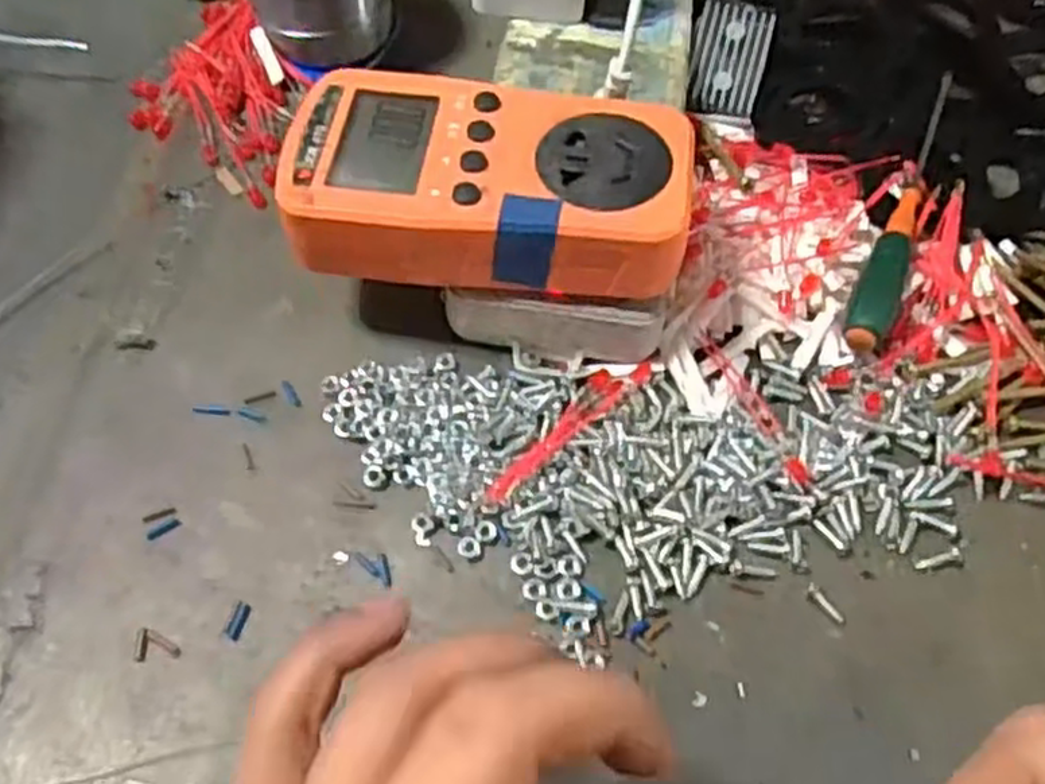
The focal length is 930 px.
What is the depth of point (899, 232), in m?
0.344
